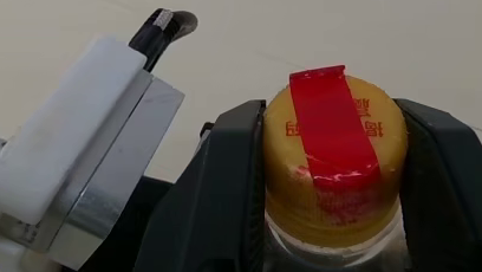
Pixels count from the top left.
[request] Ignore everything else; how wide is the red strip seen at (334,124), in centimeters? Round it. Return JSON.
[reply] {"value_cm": 1}
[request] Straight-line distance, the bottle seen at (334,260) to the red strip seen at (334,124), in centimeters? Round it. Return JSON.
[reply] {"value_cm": 3}
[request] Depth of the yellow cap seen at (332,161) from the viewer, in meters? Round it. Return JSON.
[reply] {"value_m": 0.08}
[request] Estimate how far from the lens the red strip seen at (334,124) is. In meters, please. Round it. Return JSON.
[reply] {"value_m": 0.08}
